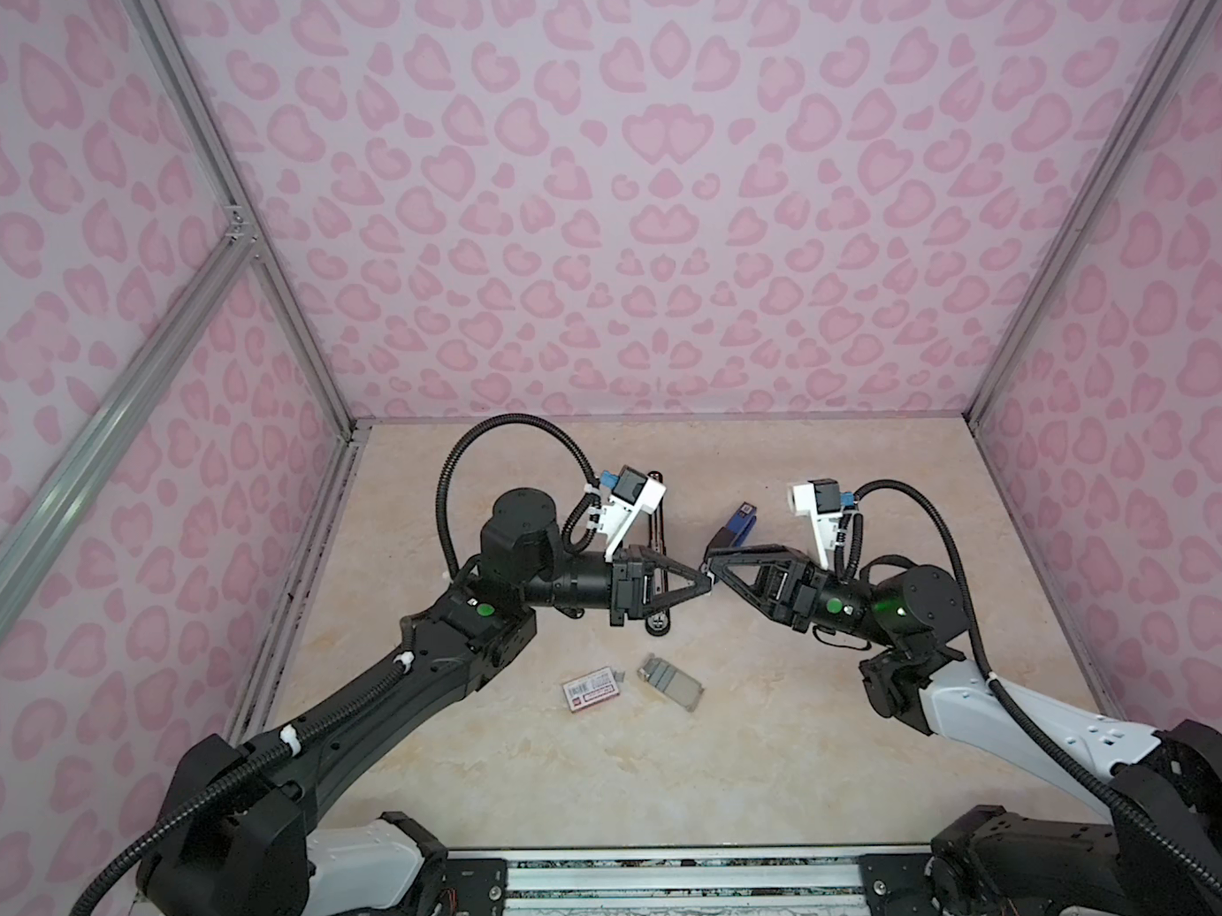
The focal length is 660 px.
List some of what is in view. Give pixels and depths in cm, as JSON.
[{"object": "red white staple box", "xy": [599, 685], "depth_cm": 89.3}, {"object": "silver staple strips tray", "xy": [665, 678], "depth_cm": 91.2}, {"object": "aluminium front rail frame", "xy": [782, 903], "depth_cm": 74.8}]
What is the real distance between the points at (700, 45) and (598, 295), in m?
0.379
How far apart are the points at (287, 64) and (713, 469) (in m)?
0.835
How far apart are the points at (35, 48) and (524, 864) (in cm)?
98.3
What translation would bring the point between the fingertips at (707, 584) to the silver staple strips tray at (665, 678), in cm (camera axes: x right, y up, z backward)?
-2.8, -17.1, -24.9
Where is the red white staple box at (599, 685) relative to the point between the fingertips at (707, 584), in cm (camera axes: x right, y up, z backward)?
-11.7, -17.4, -23.0
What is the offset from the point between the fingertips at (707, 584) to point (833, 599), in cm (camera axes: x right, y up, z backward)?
12.1, -1.2, 1.5
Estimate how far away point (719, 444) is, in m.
1.196
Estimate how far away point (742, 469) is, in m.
1.160
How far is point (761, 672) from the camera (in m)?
0.920
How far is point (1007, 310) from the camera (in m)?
1.095
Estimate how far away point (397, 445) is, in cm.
119.5
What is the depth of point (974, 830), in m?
0.655
